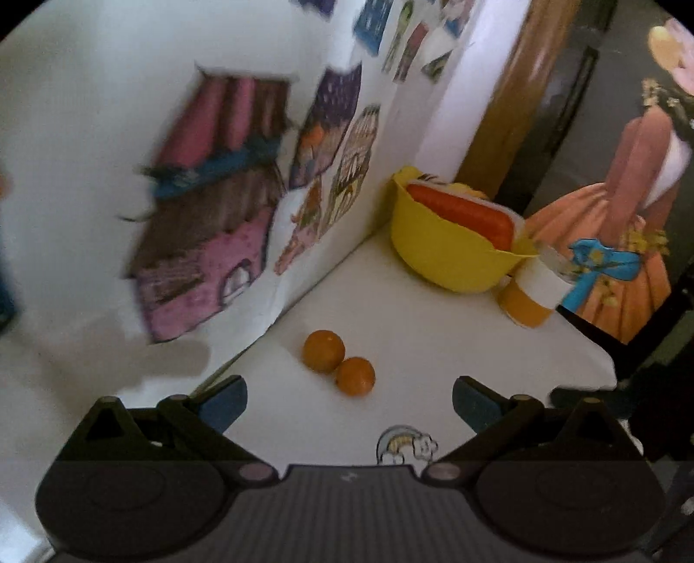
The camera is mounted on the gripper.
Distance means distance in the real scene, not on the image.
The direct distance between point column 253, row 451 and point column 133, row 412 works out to 11.5 centimetres.
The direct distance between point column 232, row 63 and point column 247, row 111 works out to 2.1 centimetres.
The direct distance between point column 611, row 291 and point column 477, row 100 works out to 67.1 centimetres.
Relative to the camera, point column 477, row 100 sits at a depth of 41.5 centimetres.
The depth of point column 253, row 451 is 17.8 centimetres.
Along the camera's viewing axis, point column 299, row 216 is 16.8 centimetres out.
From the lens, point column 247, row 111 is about 9.2 centimetres away.
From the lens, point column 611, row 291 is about 68.9 centimetres away.
